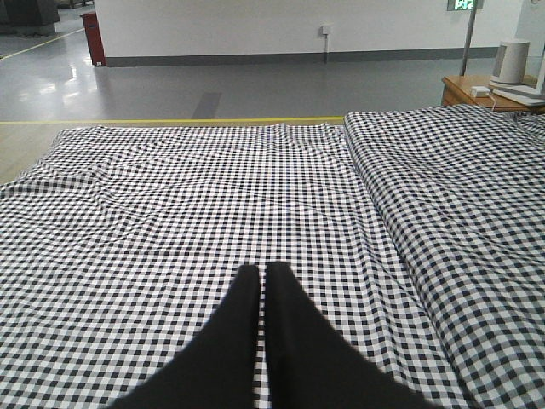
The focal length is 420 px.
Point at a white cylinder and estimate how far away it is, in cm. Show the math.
Pixel: (512, 57)
Endpoints: (506, 83), (515, 39)
Size in pixels = sqrt((515 - 506)^2 + (83 - 39)^2) = 45 px
Actual size ≈ 17.3 cm
Distance = focal length * actual size / size in pixels = 420 * 17.3 / 45 = 161.5 cm
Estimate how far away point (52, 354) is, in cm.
64.5
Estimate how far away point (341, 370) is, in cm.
6.8
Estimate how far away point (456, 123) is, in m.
1.206
